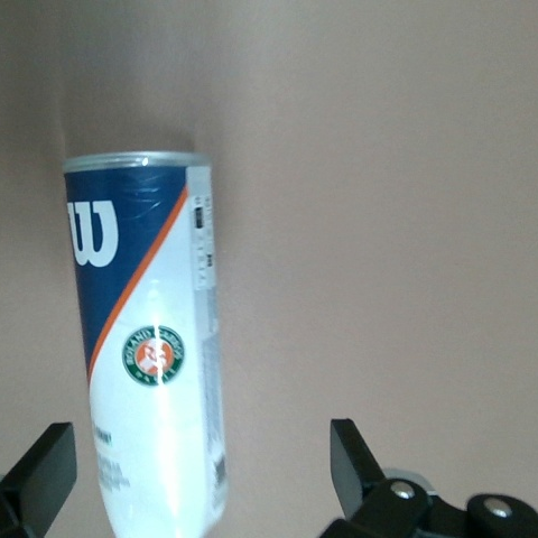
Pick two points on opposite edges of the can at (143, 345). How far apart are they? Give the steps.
True size ~ 5.6 cm
Endpoints: (86, 349), (218, 342)
Size in the image = sqrt((218 - 86)**2 + (349 - 342)**2) = 132 px
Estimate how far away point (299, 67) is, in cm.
26.3
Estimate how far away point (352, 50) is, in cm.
26.6
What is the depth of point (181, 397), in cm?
18.0
